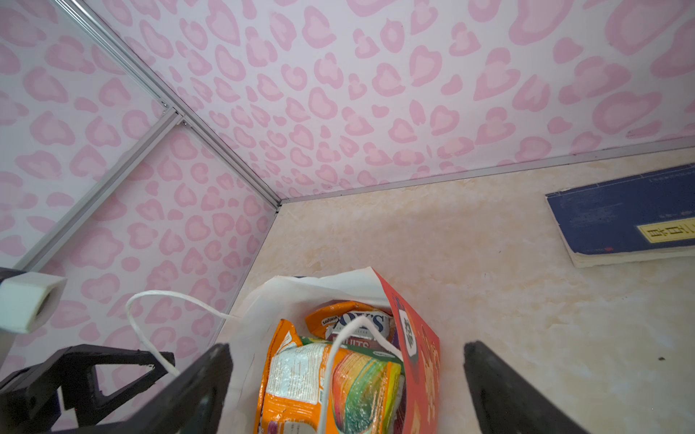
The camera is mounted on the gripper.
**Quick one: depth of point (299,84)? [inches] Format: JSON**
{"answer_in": 21.1}

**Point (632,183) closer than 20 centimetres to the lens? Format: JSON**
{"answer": false}

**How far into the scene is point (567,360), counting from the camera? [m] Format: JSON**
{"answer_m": 0.308}

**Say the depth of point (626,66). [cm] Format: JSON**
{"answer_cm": 34.7}

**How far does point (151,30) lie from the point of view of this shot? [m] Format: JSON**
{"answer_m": 0.541}

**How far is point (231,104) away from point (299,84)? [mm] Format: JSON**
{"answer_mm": 226}

